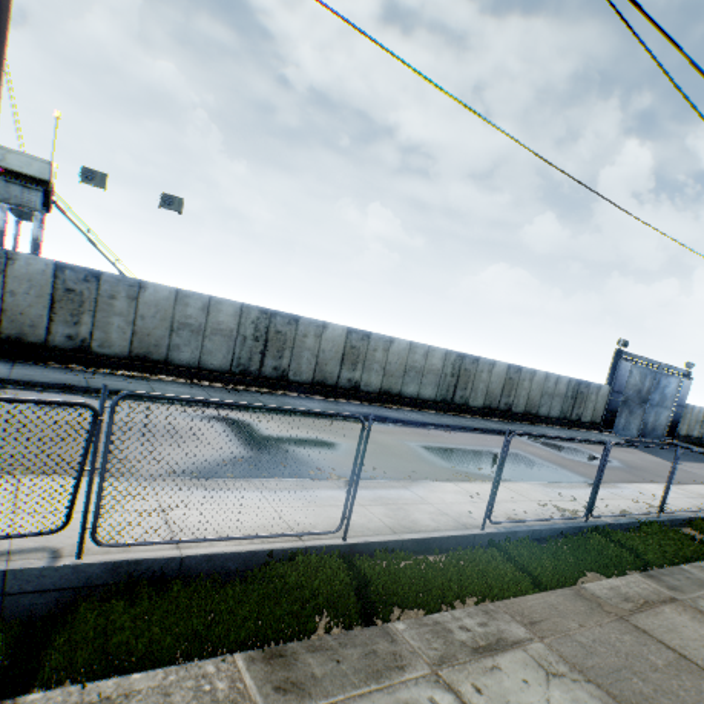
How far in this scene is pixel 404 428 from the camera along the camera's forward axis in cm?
2038

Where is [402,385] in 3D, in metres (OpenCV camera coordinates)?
(2.66, 1.81, 24.82)

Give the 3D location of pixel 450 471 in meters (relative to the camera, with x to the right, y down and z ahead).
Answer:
(3.09, 3.77, 14.80)

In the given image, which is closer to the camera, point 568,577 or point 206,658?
point 206,658

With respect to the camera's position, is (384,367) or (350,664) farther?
(384,367)

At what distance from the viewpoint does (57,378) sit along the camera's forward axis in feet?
52.0

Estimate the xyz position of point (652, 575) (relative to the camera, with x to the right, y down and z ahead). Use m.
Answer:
(6.06, 4.52, 8.94)

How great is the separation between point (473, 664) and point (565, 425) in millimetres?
29575

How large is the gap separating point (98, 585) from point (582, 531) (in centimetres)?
1009

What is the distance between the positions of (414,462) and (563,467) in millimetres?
8066

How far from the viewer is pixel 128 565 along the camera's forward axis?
6370 mm

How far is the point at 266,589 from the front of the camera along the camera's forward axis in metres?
6.27

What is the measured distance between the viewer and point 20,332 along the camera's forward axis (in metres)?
17.2

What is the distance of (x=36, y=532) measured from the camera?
6333mm

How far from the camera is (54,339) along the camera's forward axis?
17648 mm

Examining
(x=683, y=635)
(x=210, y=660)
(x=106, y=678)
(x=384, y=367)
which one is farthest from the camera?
(x=384, y=367)

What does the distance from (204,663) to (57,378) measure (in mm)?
13527

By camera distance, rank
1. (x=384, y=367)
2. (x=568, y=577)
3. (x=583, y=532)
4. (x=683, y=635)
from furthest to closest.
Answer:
(x=384, y=367)
(x=583, y=532)
(x=568, y=577)
(x=683, y=635)

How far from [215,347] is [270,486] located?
36.8 ft

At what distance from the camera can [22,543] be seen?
20.8 feet

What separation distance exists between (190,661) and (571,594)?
237 inches

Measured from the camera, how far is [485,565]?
8242 millimetres

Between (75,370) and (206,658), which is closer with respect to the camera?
(206,658)
